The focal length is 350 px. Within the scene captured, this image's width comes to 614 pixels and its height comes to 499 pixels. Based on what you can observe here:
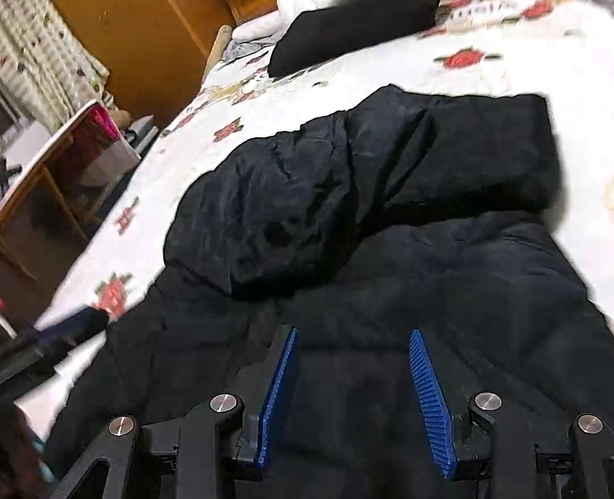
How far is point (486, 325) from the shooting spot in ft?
0.594

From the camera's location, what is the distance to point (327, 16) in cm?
82.7

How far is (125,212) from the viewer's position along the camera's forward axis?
86.3 centimetres

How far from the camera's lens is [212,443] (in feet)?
0.212

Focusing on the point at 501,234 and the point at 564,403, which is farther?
the point at 501,234

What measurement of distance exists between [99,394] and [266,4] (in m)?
1.899

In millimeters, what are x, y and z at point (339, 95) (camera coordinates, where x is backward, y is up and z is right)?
(-665, 314, 60)

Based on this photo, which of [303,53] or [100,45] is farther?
[100,45]

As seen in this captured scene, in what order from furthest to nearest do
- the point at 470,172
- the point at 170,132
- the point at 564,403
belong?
1. the point at 170,132
2. the point at 470,172
3. the point at 564,403

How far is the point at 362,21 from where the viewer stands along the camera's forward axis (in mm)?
781

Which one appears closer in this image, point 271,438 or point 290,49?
point 271,438

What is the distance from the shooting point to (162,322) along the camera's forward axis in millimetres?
366

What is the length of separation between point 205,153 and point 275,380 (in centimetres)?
80.8

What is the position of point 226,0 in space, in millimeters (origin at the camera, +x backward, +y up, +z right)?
(-1559, 1369, -497)

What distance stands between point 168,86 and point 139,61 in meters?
0.229

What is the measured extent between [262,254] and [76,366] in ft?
1.416

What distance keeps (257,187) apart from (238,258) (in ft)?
0.256

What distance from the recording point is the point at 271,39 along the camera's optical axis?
1.373 meters

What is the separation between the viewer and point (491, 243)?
0.230 m

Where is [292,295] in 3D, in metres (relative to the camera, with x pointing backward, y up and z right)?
(-0.291, -0.039, -0.012)

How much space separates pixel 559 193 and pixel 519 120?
0.269 ft

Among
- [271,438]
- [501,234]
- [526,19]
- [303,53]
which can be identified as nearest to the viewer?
[271,438]

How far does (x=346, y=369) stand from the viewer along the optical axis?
0.208 metres
